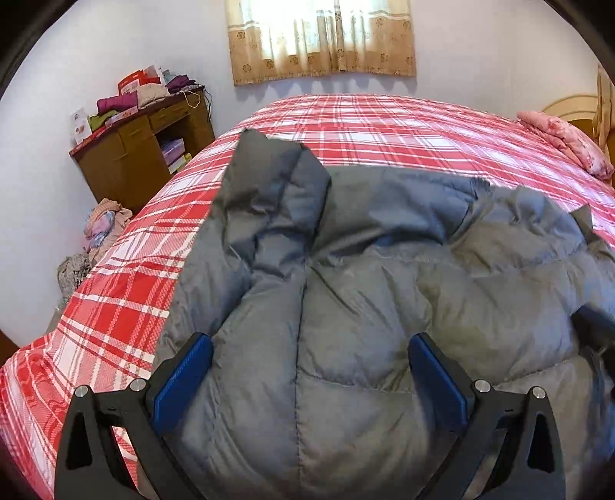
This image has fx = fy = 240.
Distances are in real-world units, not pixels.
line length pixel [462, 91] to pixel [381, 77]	745 mm
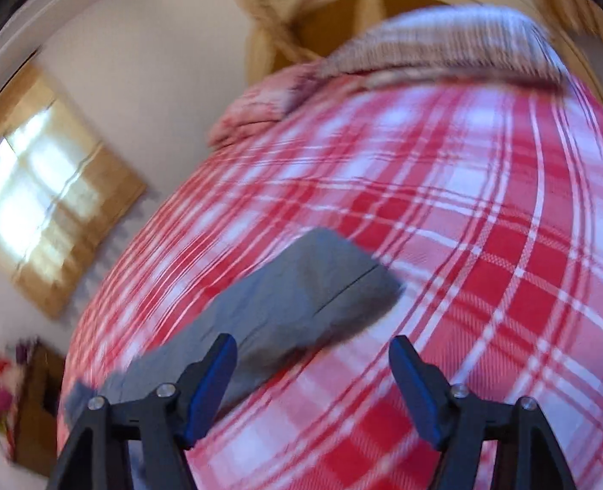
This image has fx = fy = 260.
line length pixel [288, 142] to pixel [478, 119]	455 mm
